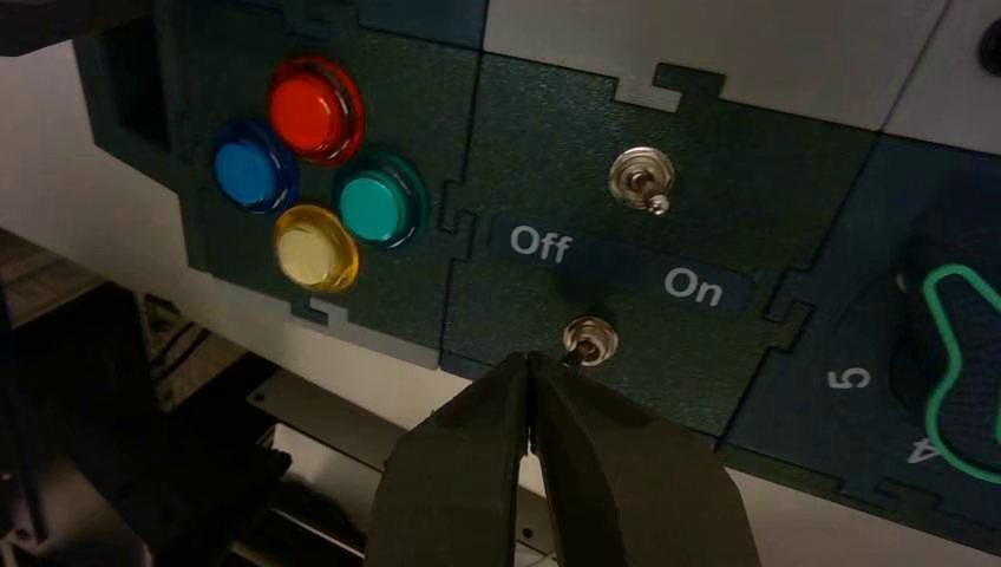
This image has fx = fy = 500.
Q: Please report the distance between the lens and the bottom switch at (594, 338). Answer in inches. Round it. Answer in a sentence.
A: The bottom switch at (594, 338) appears at a camera distance of 6 inches.
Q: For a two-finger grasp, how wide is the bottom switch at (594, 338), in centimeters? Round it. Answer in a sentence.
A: The width of the bottom switch at (594, 338) is 2 centimeters.
